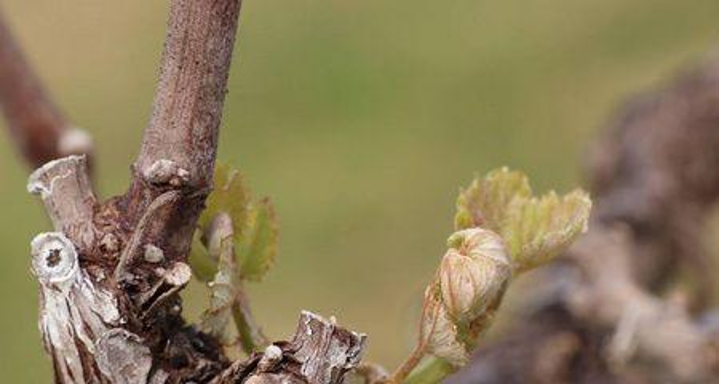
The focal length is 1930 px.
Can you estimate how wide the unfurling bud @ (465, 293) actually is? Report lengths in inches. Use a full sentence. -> Edge to edge, the unfurling bud @ (465, 293) spans 0.3 inches.
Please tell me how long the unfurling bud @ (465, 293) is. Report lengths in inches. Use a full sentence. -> The longest visible dimension of the unfurling bud @ (465, 293) is 0.7 inches.
